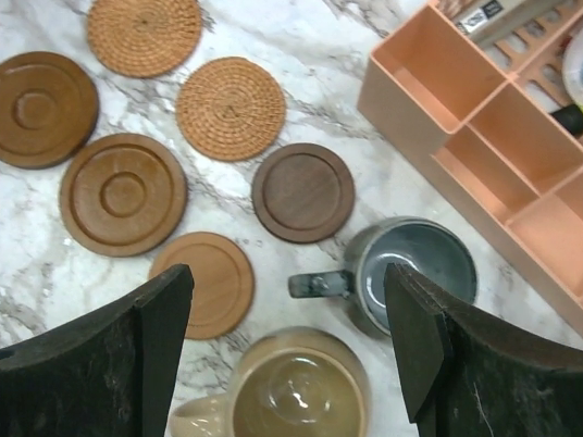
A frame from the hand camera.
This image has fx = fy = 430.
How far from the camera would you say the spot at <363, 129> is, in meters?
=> Roughly 0.387 m.
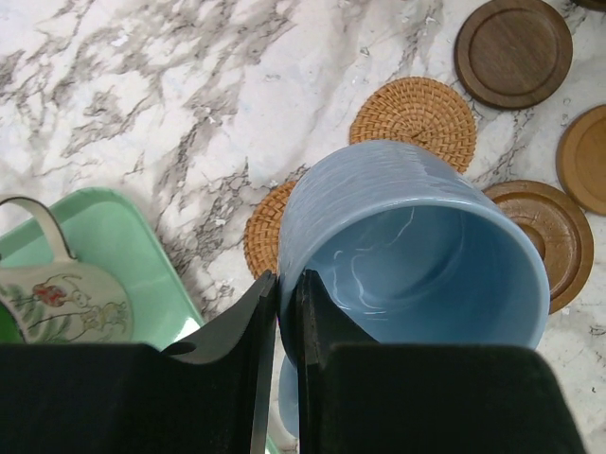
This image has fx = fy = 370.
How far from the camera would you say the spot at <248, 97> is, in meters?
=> Roughly 0.310 m.
